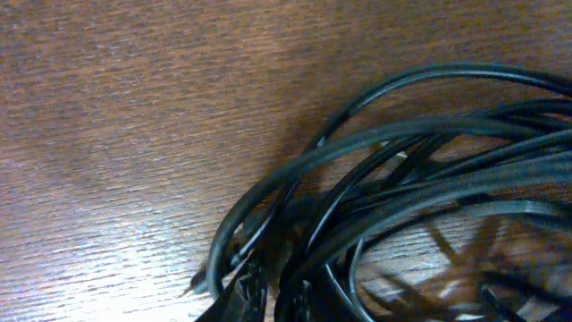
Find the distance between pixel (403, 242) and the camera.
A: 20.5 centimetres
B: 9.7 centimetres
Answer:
B
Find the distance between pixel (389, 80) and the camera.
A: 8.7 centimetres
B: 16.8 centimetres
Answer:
A
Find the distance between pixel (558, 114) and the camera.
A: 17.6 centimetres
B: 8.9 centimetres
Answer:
B
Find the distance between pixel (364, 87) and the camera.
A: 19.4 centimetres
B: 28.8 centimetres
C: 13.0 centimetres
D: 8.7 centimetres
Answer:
D
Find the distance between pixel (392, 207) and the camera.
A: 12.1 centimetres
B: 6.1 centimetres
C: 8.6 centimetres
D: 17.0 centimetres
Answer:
C
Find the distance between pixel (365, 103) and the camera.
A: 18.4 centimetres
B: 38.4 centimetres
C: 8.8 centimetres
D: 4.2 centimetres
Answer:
C
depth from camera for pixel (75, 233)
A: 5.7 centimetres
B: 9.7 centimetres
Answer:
B
